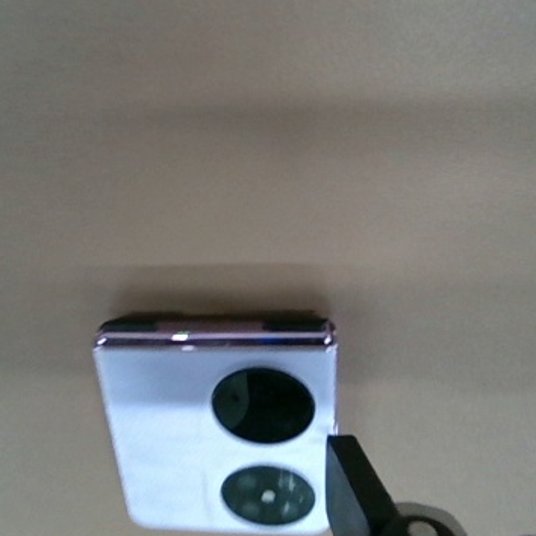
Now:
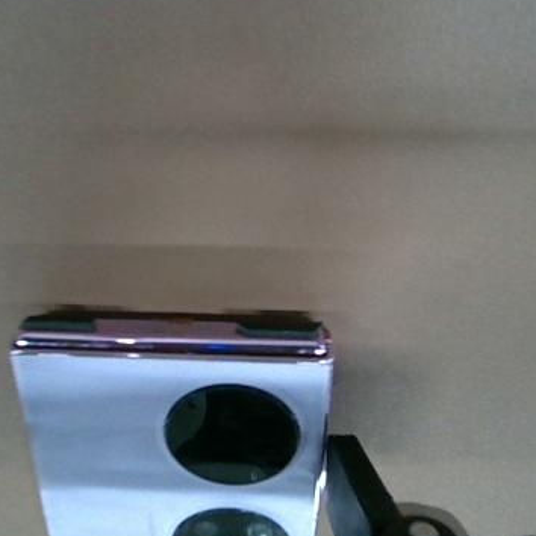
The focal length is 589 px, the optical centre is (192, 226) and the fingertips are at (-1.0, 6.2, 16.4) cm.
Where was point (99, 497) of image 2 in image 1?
[162, 459]
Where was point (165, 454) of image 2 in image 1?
[212, 423]
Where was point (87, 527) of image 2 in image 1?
[154, 483]
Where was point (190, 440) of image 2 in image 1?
[231, 411]
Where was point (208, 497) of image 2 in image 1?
[247, 456]
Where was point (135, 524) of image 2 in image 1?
[191, 480]
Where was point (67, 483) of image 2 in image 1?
[138, 449]
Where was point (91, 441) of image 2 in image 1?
[156, 414]
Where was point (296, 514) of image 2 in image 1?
[316, 467]
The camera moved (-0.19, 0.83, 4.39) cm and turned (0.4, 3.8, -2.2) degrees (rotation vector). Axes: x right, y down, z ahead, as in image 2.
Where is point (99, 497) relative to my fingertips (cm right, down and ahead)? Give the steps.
Match in image 1: (162, 459)
Lens distortion: small
Corrected for the turn = (162, 459) rotated by (-0.4, -3.8, 2.2) degrees = (113, 463)
Parallax in y = 463 - 497 = -34 px
Pixels from centre = 463 - 226 = 237 px
Depth = (focal length * move down - pixels from centre * move ahead) / parallax = (589 * 0.83 - 237 * 4.39) / (-34) = (488.87 - 1040.43) / (-34) = -551.56 / (-34) = 16.2 cm
Right of the camera = (x - centre x) * depth / focal length = (99 - 192) * 16.2 / 589 = -2.6 cm
Down from the camera = (y - centre y) * depth / focal length = (497 - 226) * 16.2 / 589 = 7.5 cm
Offset = (right, down, depth) - fingertips = (-2.6, 7.5, 16.2) - (-1.0, 6.2, 16.4) = (-1.6, 1.3, -0.2) cm
Between the fingers? maybe
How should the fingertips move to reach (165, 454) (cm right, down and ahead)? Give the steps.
Match in image 1: (212, 423)
Lens distortion: small
Corrected for the turn = (212, 423) rotated by (-0.4, -3.8, 2.2) degrees = (165, 428)
Parallax in y = 428 - 454 = -26 px
Pixels from centre = 428 - 226 = 202 px
Depth = (focal length * move down - pixels from centre * move ahead) / parallax = (589 * 0.83 - 202 * 4.39) / (-26) = (488.87 - 886.78) / (-26) = -397.91 / (-26) = 15.3 cm
Right of the camera = (x - centre x) * depth / focal length = (165 - 192) * 15.3 / 589 = -0.7 cm
Down from the camera = (y - centre y) * depth / focal length = (454 - 226) * 15.3 / 589 = 5.9 cm
Offset = (right, down, depth) - fingertips = (-0.7, 5.9, 15.3) - (-1.0, 6.2, 16.4) = (0.3, -0.3, -1.1) cm
Between the fingers? yes
